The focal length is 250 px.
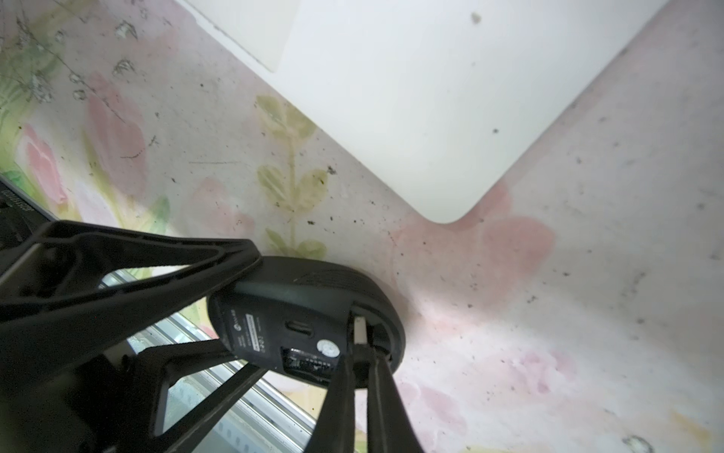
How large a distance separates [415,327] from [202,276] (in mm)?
97

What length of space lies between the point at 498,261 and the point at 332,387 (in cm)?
7.3

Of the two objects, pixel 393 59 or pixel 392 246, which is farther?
pixel 392 246

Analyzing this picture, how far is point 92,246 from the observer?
10.2 centimetres

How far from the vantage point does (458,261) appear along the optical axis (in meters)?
0.10

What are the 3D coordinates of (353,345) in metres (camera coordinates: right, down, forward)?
(-0.002, 0.043, 0.094)

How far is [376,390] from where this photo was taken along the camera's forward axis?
2.91 inches

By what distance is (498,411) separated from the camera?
0.404 ft

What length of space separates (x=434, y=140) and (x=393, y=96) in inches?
0.74

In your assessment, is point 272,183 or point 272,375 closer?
point 272,183

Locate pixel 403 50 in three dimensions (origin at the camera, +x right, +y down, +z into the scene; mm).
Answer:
(14, -49, 78)

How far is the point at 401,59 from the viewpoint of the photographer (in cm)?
7.9

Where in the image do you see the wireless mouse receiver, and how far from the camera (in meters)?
[359, 331], 0.099 meters

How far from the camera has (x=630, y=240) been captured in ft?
0.26

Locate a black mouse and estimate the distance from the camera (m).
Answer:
[310, 310], 0.101 m

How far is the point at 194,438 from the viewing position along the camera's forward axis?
11.3 centimetres

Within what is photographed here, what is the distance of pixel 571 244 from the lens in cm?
8.7

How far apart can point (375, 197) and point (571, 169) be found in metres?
0.07

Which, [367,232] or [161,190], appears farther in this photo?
[161,190]
